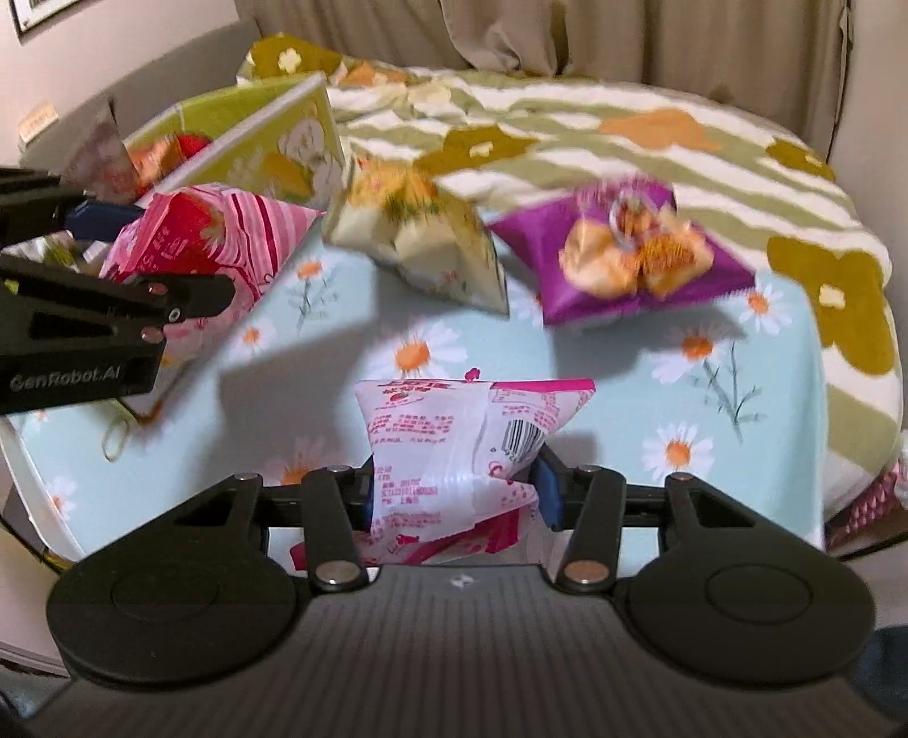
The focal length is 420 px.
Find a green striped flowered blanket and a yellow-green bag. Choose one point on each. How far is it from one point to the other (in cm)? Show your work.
Green striped flowered blanket: pixel (624, 125), depth: about 75.9 cm
Yellow-green bag: pixel (420, 239), depth: about 22.7 cm
Offset in the image plane: about 56.0 cm
Depth offset = 75.9 - 22.7 = 53.2 cm
Straight-line distance = sqrt(offset in the image plane^2 + depth offset^2) = sqrt(56.0^2 + 53.2^2) = 77.2 cm
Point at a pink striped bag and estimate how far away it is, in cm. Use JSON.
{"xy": [227, 239], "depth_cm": 14.3}
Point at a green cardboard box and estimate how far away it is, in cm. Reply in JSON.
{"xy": [255, 142], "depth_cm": 25.4}
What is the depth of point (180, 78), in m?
0.96
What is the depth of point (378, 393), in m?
0.13
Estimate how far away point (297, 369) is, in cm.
25.2
